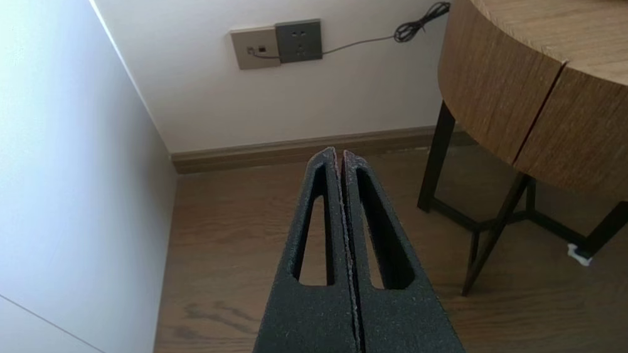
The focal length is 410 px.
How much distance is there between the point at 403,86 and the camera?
93.3 cm

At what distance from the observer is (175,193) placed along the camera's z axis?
1.082 meters

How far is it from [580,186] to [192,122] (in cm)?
78.9

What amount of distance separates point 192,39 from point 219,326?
1.917 feet

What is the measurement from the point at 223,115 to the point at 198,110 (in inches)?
2.30

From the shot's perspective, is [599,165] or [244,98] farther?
[244,98]

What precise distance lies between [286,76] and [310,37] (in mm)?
110

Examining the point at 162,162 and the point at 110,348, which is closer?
the point at 110,348

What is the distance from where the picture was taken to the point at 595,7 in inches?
17.63

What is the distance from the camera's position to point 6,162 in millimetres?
478

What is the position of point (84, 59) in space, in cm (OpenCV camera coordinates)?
(-37.8, -19.3, 66.4)

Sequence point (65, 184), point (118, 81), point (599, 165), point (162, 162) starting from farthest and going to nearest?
point (162, 162), point (118, 81), point (65, 184), point (599, 165)

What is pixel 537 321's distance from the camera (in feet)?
2.648

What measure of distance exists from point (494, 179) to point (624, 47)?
25.20 inches

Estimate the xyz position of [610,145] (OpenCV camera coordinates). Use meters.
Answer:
(0.294, -0.031, 0.409)

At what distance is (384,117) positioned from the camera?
1.014 m

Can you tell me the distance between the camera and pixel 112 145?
0.745 metres

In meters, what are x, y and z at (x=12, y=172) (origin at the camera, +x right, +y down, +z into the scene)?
(-0.367, -0.006, 0.489)

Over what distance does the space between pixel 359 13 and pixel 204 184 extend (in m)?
0.597

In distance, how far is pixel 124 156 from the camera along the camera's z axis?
79.5cm

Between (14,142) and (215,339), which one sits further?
(215,339)

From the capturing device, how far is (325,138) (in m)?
1.060

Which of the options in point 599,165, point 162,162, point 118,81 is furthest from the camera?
point 162,162
